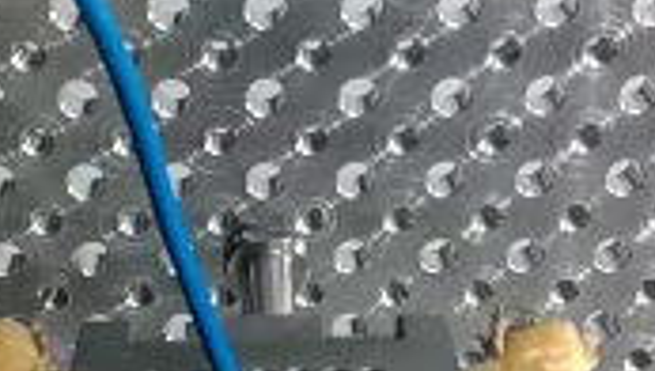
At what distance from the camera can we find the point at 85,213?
10.05 inches

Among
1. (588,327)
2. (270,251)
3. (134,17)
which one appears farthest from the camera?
(588,327)

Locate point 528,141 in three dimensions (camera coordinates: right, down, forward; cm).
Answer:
(4.4, -1.0, 25.6)

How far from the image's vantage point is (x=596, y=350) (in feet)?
0.93

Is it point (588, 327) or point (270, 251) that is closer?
point (270, 251)

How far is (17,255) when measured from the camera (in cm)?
26.2

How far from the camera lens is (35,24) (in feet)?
0.77

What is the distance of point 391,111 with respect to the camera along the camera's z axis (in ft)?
0.82

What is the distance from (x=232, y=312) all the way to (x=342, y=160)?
0.05 m

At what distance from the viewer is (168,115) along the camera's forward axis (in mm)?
246

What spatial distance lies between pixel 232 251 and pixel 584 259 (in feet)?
0.27

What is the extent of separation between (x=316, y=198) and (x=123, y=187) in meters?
0.04

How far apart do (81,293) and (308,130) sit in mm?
67

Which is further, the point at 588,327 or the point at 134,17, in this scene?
the point at 588,327

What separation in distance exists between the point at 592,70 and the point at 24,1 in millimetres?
121

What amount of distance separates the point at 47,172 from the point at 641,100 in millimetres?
131

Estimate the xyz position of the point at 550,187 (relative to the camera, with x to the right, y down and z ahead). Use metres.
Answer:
(0.050, 0.000, 0.262)

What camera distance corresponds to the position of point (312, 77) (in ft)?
0.80

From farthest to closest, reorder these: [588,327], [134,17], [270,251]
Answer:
1. [588,327]
2. [270,251]
3. [134,17]

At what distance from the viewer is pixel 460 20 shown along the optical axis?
0.24 m

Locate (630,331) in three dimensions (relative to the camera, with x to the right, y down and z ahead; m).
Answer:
(0.073, 0.035, 0.281)

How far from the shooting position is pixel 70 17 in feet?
0.77
